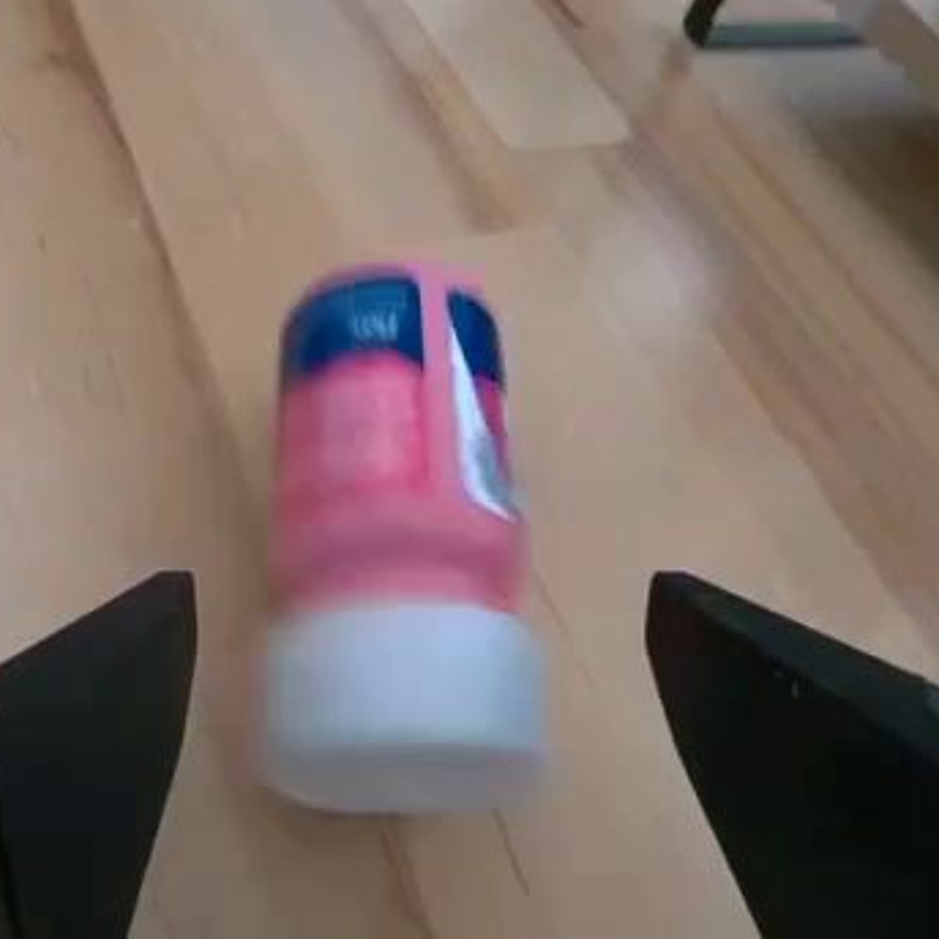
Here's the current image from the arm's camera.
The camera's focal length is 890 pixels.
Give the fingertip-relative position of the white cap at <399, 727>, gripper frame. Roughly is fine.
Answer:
left 0cm, down 1cm, back 1cm
